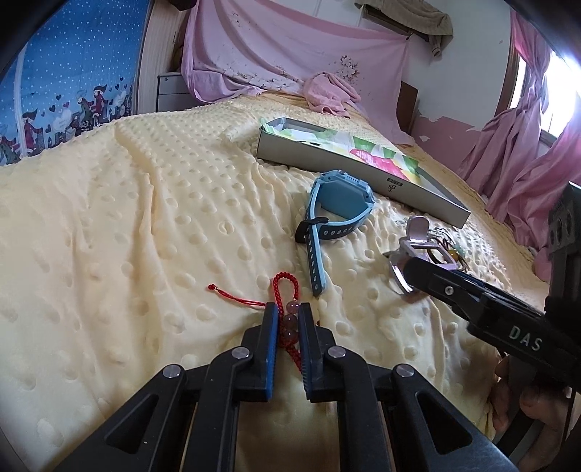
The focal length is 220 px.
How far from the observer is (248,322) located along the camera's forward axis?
11.1cm

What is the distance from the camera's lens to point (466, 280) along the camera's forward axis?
9.6cm

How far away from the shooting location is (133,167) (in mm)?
163

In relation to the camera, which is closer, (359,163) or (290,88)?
(359,163)

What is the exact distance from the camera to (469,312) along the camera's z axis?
0.084 metres

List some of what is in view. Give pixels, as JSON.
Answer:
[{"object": "red cord bracelet", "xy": [287, 296]}]

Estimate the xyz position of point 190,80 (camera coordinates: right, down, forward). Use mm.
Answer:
(-570, -1022, 938)

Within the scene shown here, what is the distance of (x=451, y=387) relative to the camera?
95mm

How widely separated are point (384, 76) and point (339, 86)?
1.869 feet

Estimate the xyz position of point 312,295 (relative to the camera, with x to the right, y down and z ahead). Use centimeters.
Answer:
(1.5, 2.5, 13.5)

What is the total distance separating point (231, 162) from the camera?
0.230m

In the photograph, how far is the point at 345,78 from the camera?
1.253m

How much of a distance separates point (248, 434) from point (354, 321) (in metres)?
0.085

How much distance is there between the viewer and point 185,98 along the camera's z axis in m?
1.027

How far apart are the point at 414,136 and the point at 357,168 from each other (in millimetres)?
1821

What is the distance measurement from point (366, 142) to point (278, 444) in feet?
1.761

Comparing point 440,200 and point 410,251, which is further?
point 440,200

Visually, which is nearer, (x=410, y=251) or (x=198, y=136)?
(x=410, y=251)
